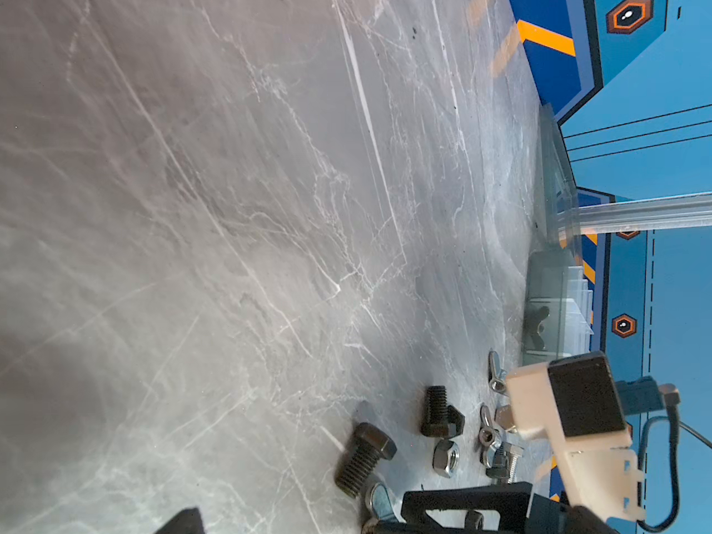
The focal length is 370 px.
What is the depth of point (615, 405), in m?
0.158
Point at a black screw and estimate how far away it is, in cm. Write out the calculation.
Position in the image: (373, 446)
Endpoints: (336, 482), (383, 432)
Apparent size = sqrt((383 - 336)^2 + (482 - 432)^2) = 69 px
Actual size ≈ 3.4 cm
Distance from the camera = focal length * actual size / apparent size = 370 * 3.4 / 69 = 18.2 cm
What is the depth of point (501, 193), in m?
0.408
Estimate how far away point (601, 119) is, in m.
0.567
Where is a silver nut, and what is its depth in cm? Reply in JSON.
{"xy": [444, 458], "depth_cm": 29.0}
